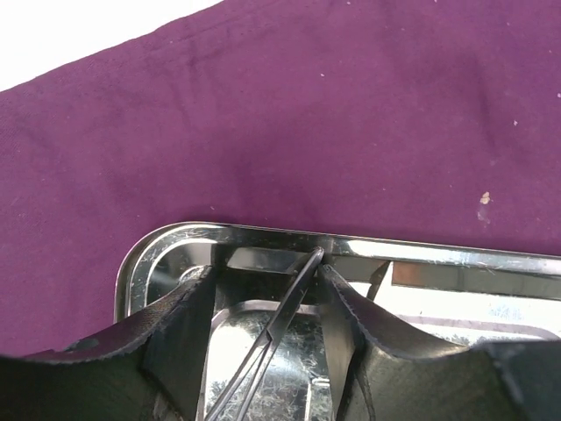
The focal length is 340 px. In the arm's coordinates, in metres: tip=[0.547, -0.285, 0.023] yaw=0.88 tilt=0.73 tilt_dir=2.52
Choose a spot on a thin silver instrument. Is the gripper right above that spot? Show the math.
Thin silver instrument: at (285, 311)
Going straight down, the gripper lands at: (267, 269)
Offset right in the picture ≈ 0.008 m
Offset up in the picture ≈ -0.016 m
Picture right, in the arm's axes = (cos(yaw), sin(yaw)) = (cos(0.88), sin(0.88)) = (0.637, 0.771)
Picture up, in the arm's axes = (-sin(yaw), cos(yaw)) = (-0.771, 0.637)
Move = offset right × picture right + offset up × picture up = 0.008 × (0.637, 0.771) + (-0.016) × (-0.771, 0.637) = (0.017, -0.004) m
Goal = tip + move = (0.547, -0.285) + (0.017, -0.004) = (0.564, -0.289) m
Distance to move = √(0.017² + (-0.004)²) = 0.017 m
Lined up (within 0.02 m)? 0.017 < 0.02, so yes
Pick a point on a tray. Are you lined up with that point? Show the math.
Tray: at (175, 241)
Going straight down, the gripper lands at: (267, 269)
Offset right in the picture ≈ -0.039 m
Offset up in the picture ≈ 0.012 m
Picture right, in the arm's axes = (cos(yaw), sin(yaw)) = (cos(0.88), sin(0.88)) = (0.637, 0.771)
Picture up, in the arm's axes = (-sin(yaw), cos(yaw)) = (-0.771, 0.637)
Move = offset right × picture right + offset up × picture up = -0.039 × (0.637, 0.771) + 0.012 × (-0.771, 0.637) = (-0.034, -0.022) m
Goal = tip + move = (0.547, -0.285) + (-0.034, -0.022) = (0.513, -0.307) m
Distance to move = √((-0.034)² + (-0.022)²) = 0.040 m
Lined up (within 0.02 m)? 0.040 ≥ 0.02, so no
